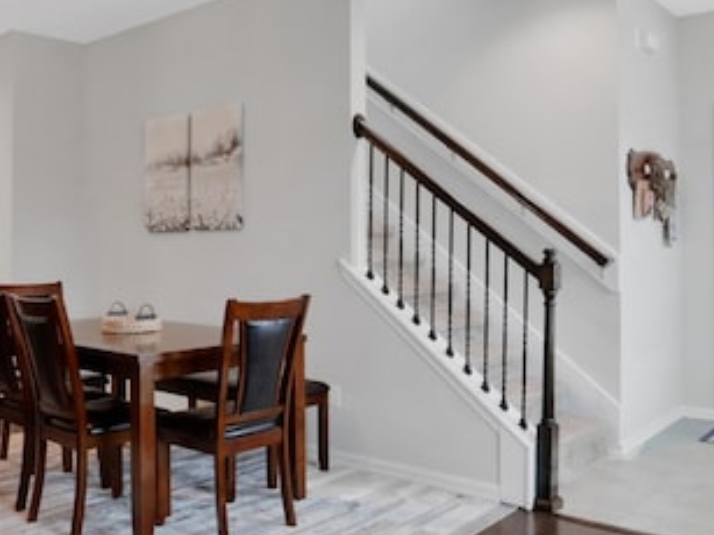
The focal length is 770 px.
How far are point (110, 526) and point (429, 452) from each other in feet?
4.98

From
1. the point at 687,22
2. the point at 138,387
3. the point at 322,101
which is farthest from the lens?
the point at 687,22

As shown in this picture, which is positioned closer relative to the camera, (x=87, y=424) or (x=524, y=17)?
(x=87, y=424)

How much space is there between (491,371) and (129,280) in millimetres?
2797

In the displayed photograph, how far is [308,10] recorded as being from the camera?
4472 mm

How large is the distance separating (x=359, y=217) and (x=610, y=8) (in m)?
1.93

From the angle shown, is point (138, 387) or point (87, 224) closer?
point (138, 387)

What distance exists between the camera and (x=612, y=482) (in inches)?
154

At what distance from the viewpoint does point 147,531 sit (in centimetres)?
301

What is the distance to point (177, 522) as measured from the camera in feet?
11.0

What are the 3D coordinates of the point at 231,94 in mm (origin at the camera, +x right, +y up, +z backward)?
(-799, 1110, -4928)

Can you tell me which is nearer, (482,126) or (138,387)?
(138,387)

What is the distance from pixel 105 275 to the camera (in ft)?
19.6

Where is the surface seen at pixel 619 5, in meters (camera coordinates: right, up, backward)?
(1.55, 1.54, -4.48)

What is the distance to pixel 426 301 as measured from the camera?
507 cm

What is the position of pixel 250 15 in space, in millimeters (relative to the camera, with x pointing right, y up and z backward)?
(-667, 1584, -4818)

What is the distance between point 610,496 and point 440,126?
2627mm

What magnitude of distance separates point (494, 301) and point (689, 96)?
2032mm

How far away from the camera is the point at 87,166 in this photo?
609 cm

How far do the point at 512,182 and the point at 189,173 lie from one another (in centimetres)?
214

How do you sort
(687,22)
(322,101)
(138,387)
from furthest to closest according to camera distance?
1. (687,22)
2. (322,101)
3. (138,387)

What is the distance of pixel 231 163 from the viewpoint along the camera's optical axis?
491cm

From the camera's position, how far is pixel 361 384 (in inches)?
165
